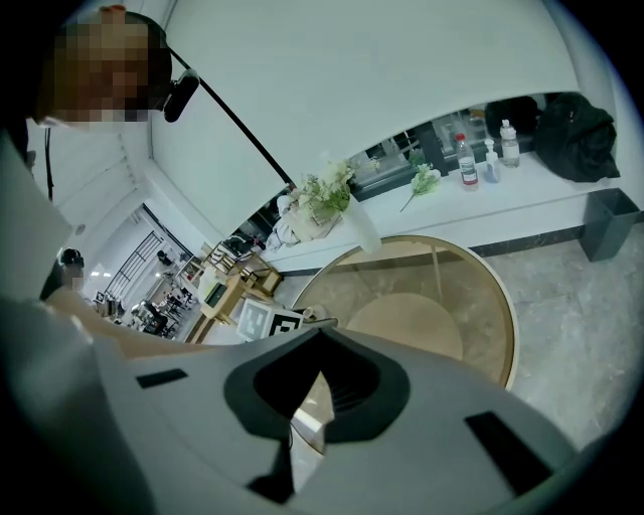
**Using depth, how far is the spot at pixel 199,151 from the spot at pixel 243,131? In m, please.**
Roughly 0.672 metres

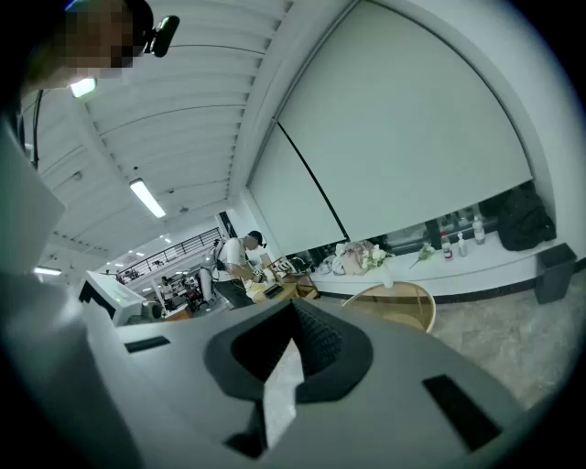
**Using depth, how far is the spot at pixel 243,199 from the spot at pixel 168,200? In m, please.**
Roughly 1.710 metres

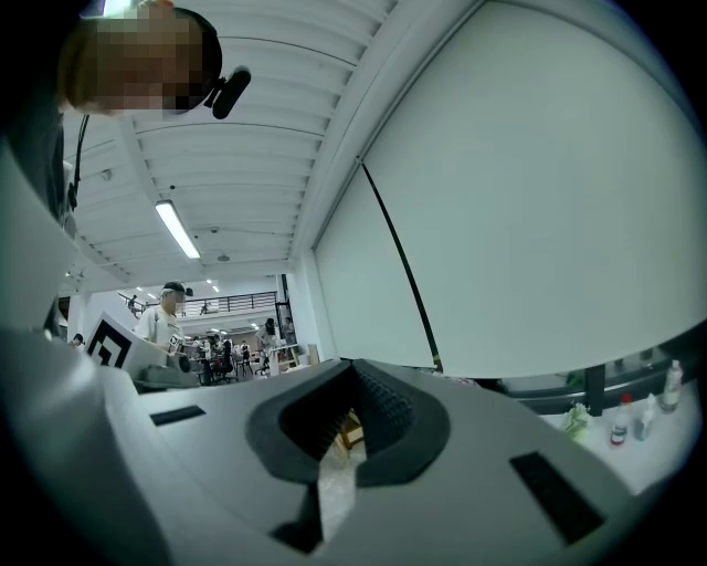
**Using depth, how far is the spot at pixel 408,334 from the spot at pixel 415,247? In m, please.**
Roughly 0.625 metres

